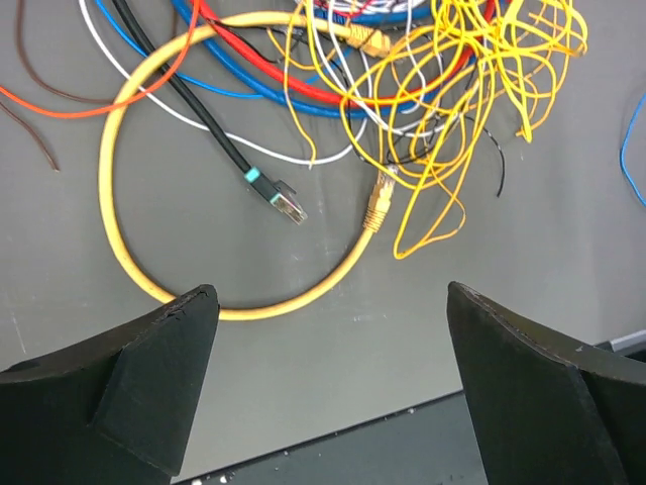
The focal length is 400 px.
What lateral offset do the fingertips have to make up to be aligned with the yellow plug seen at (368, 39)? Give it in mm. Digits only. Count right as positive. 22
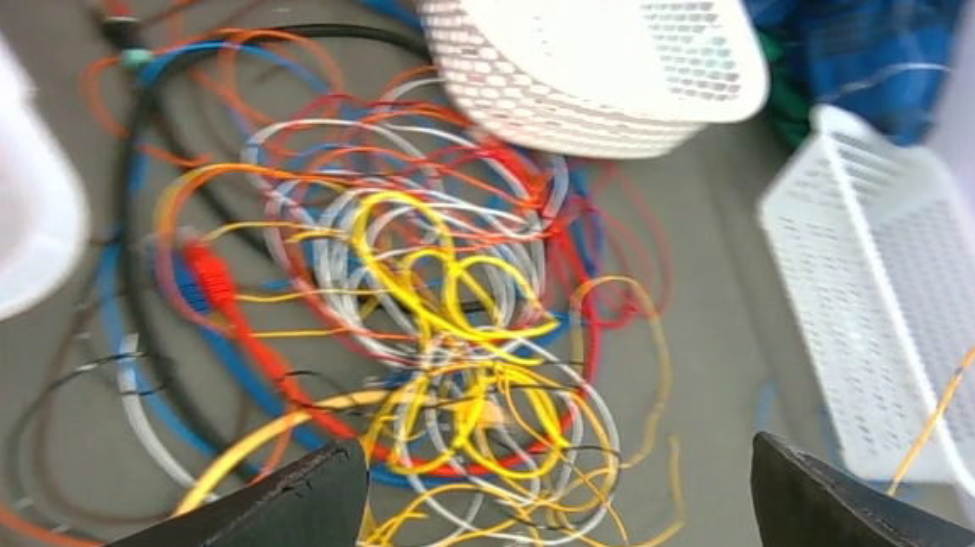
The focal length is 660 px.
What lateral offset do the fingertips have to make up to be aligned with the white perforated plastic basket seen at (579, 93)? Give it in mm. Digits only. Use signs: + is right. 12
